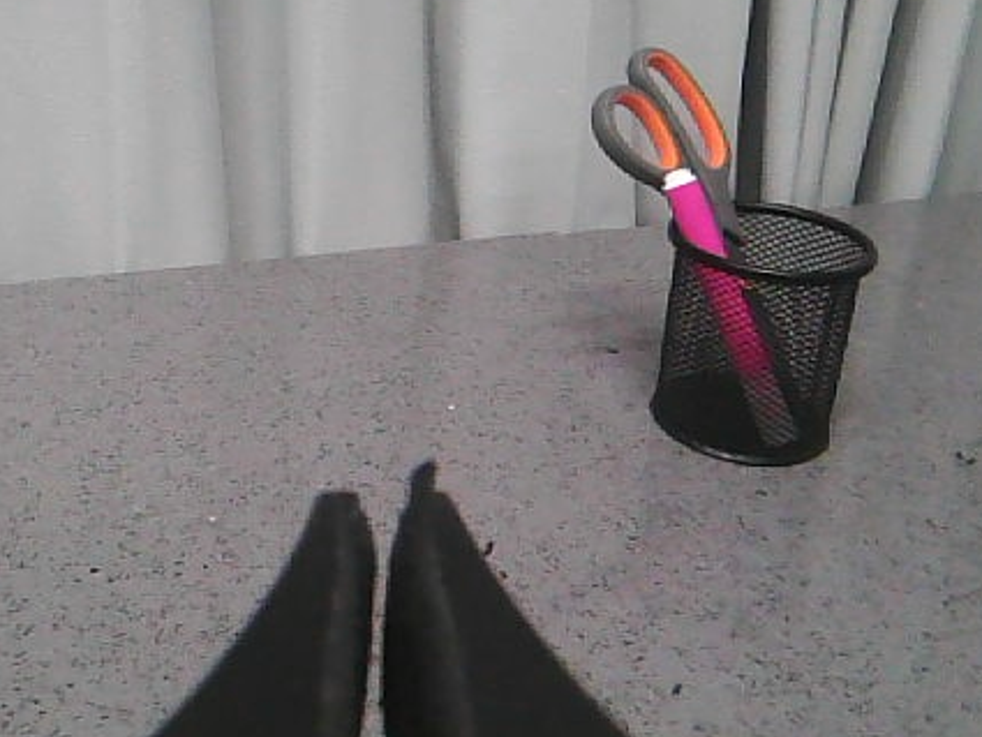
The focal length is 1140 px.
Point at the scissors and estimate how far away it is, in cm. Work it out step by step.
Position in the image: (705, 162)
Opposite edges: (650, 184), (717, 117)
Apparent size = sqrt((717 - 650)^2 + (184 - 117)^2) = 95 px
Real size: about 4.2 cm
Depth = focal length * real size / apparent size = 1140 * 4.2 / 95 = 50.4 cm
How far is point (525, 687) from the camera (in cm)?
7.8
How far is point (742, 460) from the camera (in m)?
0.51
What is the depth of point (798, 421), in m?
0.51
